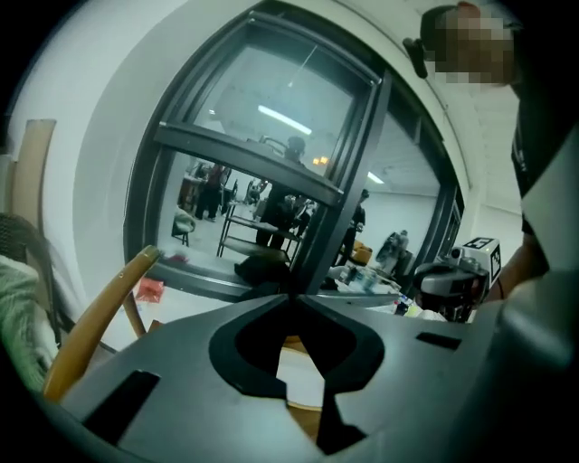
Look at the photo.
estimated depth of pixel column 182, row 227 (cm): 102
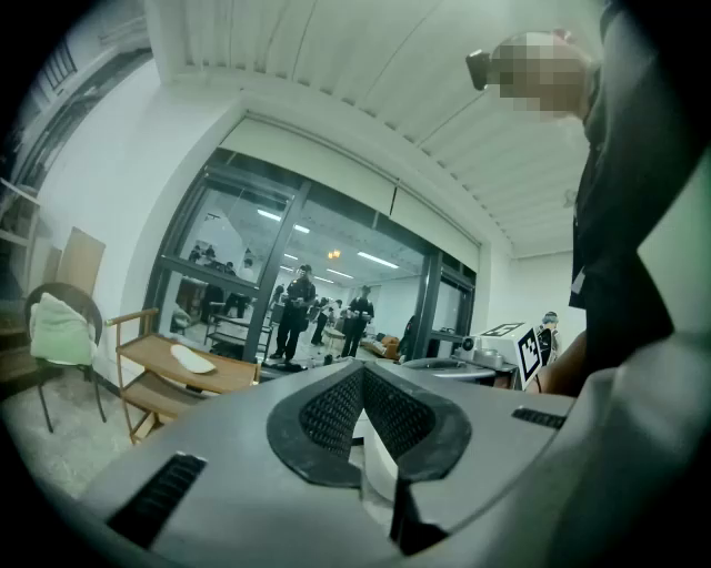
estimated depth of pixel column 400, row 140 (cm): 141
